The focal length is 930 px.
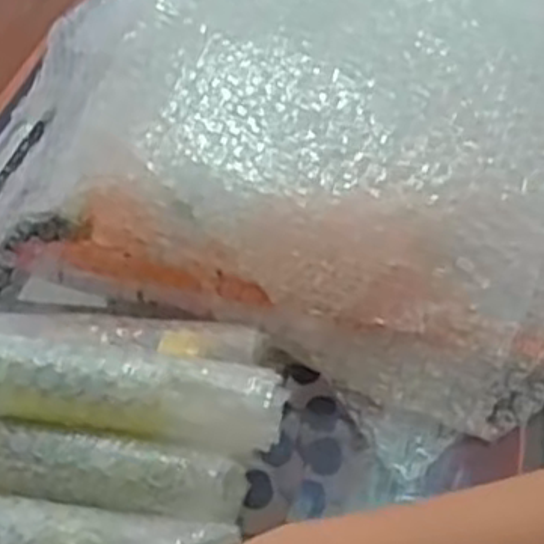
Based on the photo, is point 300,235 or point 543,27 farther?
point 543,27

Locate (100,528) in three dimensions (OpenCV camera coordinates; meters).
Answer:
(-0.074, 0.111, 0.404)

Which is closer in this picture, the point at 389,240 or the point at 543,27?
the point at 389,240

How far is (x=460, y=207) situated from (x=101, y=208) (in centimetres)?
18.6

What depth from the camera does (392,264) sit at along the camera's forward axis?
46.3 centimetres

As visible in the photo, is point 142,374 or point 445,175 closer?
point 142,374

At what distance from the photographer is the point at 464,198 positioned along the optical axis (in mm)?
467

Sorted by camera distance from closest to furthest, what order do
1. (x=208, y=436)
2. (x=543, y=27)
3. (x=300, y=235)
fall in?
(x=208, y=436)
(x=300, y=235)
(x=543, y=27)

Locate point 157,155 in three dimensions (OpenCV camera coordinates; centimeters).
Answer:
(-6.1, -6.2, 49.7)

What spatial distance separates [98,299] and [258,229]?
0.151 metres

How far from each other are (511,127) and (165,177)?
0.187 m

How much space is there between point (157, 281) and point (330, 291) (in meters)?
0.115

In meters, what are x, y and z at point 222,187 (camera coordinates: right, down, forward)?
(-0.026, -0.044, 0.484)

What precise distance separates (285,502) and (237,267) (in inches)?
8.32

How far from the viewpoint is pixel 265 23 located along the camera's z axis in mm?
554

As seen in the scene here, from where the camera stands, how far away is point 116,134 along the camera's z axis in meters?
0.509

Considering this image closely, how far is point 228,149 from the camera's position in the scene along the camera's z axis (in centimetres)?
49.8

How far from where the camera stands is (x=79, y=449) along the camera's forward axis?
1.398 feet

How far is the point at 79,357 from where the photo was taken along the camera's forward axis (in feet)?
1.447

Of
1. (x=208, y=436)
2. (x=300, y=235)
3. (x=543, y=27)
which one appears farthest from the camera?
(x=543, y=27)

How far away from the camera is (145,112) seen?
0.516 m

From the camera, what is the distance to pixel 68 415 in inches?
17.15

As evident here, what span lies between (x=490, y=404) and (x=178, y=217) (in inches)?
7.24
